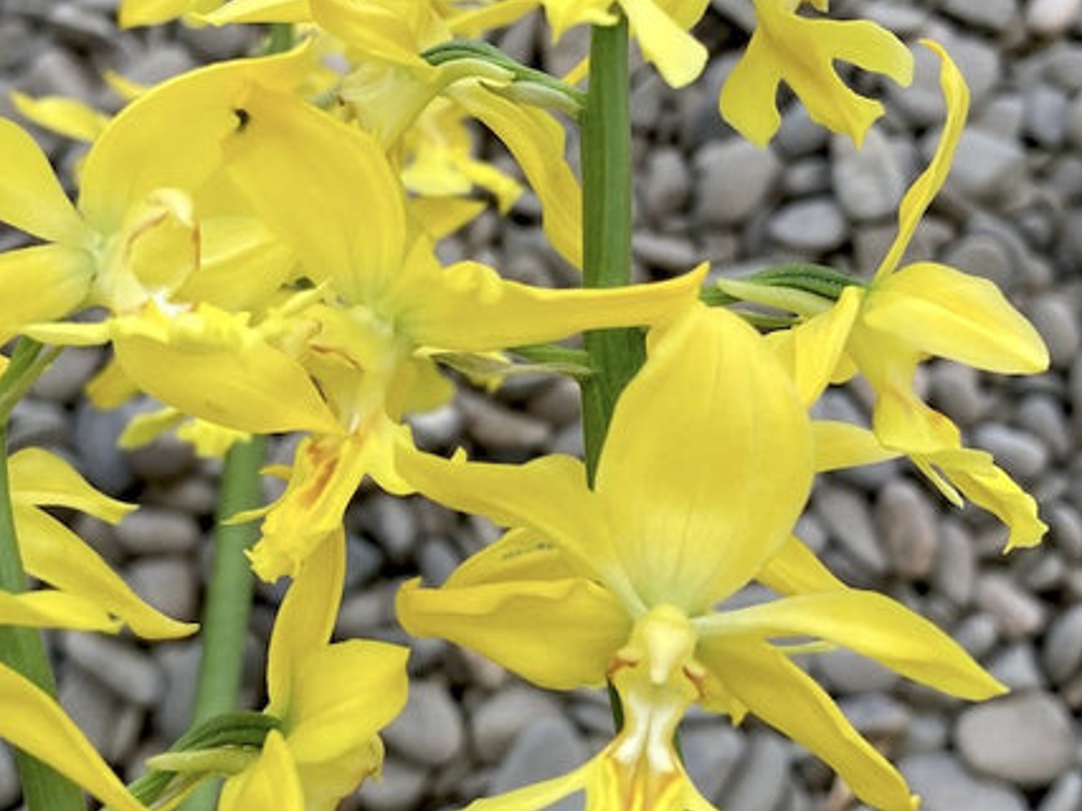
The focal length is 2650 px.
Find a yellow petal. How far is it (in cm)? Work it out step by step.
Location: (703, 462)
Opposite edges: (680, 606), (725, 312)
Span in pixels = sqrt((725 - 680)^2 + (606 - 312)^2) = 297 px
Real span: about 2.3 cm
Depth = focal length * real span / span in pixels = 2650 * 2.3 / 297 = 20.5 cm
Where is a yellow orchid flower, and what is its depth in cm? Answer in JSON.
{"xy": [667, 612], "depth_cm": 21.2}
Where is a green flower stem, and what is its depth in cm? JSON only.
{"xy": [203, 705], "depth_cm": 34.0}
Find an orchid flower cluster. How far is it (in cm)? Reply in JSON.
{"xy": [338, 300], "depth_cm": 22.1}
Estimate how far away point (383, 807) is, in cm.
38.6
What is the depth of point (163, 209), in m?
0.217
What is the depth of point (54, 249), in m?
0.221
